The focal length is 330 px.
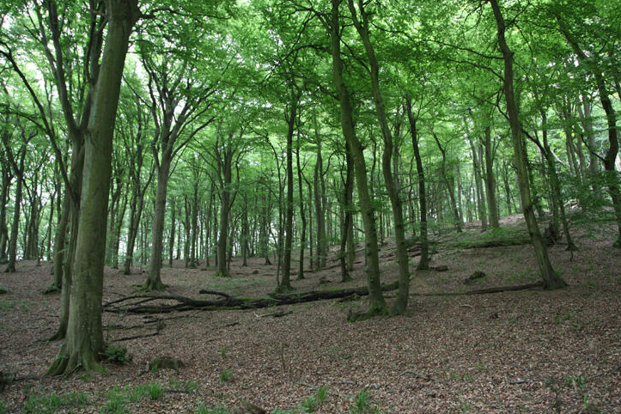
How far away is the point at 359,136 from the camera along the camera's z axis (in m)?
15.6

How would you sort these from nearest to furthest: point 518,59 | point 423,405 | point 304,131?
1. point 423,405
2. point 518,59
3. point 304,131

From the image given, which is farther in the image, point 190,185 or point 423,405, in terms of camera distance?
point 190,185

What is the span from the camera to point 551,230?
13.1 meters

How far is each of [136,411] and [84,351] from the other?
226 cm

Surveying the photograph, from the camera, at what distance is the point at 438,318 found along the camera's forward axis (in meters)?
7.46

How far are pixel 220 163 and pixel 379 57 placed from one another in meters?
14.5

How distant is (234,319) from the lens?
9963mm

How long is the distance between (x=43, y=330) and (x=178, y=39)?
8.70 metres

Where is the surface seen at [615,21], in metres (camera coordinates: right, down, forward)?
(8.19, -4.97, 8.67)

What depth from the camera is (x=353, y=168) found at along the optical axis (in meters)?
15.8

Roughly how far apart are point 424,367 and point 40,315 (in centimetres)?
1105

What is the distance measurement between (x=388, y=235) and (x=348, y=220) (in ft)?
60.5

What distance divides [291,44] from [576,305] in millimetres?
10801

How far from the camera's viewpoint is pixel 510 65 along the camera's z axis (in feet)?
26.8

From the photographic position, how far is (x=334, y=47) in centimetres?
830

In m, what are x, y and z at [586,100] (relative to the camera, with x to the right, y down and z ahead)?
(8.91, -3.43, 10.47)

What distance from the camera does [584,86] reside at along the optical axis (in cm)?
867

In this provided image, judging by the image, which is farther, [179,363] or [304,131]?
[304,131]

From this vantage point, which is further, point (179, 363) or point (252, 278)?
point (252, 278)

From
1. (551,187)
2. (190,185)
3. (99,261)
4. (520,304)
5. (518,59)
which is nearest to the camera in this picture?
(99,261)

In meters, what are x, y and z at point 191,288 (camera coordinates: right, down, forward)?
(-5.86, 4.01, 16.36)

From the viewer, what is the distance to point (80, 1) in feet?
26.1
